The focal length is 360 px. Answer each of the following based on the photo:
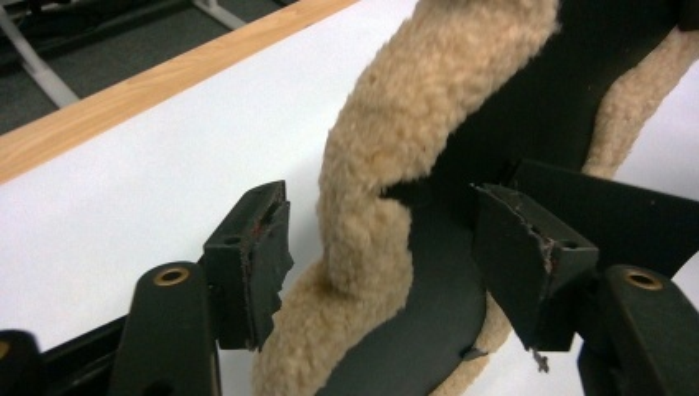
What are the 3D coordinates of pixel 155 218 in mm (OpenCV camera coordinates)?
(-148, 15, 271)

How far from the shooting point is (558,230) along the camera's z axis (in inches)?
2.85

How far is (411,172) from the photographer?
0.096 metres

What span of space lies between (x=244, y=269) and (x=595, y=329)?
65mm

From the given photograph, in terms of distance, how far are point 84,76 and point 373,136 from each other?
175.2 centimetres

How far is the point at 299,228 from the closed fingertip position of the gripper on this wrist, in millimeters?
172

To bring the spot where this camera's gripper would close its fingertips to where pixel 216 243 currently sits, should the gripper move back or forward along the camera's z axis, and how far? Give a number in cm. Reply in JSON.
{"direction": "back", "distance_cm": 3.6}

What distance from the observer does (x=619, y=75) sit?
14.0cm

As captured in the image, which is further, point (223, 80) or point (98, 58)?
point (98, 58)

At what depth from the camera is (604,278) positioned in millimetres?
63

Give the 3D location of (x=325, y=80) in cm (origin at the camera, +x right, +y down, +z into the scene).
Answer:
(-2.6, -12.8, 38.8)

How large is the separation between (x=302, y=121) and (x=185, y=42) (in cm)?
155.6

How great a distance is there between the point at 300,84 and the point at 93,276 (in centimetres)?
25.4

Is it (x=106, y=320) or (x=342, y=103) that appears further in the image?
(x=342, y=103)

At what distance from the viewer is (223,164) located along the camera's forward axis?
308 mm

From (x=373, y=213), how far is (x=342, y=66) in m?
0.343

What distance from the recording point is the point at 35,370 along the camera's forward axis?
53 mm

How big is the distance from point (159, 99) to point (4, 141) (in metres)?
0.142

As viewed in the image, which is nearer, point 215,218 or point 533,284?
point 533,284

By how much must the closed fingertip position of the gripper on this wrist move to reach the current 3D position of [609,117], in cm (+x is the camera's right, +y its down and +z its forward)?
(10.0, -2.8, 3.6)

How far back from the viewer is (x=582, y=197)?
106 mm

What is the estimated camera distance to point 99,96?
38.5cm

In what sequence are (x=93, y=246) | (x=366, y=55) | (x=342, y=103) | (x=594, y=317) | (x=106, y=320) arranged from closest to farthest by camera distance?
(x=594, y=317)
(x=106, y=320)
(x=93, y=246)
(x=342, y=103)
(x=366, y=55)

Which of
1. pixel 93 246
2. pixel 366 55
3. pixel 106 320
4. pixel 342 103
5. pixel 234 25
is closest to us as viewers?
pixel 106 320

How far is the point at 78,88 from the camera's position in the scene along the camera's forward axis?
1365 millimetres

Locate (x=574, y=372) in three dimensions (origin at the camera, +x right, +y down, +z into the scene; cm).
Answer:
(13.8, 10.6, 21.7)

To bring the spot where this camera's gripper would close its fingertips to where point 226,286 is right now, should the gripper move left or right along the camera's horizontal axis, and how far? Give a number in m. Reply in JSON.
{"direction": "left", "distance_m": 0.029}
